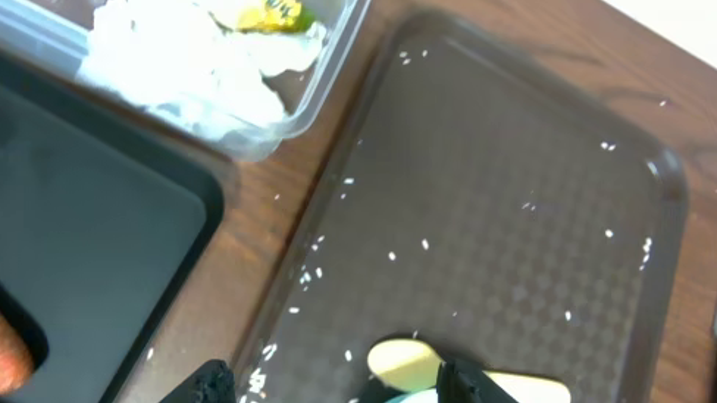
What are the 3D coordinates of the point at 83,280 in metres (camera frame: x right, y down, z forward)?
(-0.166, 0.047, 0.275)

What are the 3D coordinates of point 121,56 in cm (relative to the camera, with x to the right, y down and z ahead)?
(-11.3, -6.9, 22.2)

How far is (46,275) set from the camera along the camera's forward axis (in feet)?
0.884

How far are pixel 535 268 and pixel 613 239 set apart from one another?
0.083 metres

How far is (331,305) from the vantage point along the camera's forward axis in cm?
32.1

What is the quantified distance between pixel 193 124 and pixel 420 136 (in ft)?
0.559

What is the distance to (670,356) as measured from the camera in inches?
16.06

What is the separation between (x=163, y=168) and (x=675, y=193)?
424 mm

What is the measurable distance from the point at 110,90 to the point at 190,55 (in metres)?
0.054

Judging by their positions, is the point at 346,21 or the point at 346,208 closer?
the point at 346,21

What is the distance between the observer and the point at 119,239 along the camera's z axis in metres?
0.286

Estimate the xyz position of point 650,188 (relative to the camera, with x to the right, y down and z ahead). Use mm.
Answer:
(256, -11, 432)

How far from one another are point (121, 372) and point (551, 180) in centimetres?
34.6

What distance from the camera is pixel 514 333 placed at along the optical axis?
1.185 ft

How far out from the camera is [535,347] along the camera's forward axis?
0.364 metres

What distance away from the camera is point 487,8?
0.419 m

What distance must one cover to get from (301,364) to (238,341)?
0.043m

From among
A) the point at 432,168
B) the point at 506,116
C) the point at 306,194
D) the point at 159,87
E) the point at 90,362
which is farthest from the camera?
the point at 506,116

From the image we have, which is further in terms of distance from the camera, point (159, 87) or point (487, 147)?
point (487, 147)

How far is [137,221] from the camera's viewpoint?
0.957 feet

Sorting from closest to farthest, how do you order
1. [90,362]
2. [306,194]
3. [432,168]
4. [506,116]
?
[90,362]
[306,194]
[432,168]
[506,116]

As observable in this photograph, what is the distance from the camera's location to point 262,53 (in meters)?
0.319
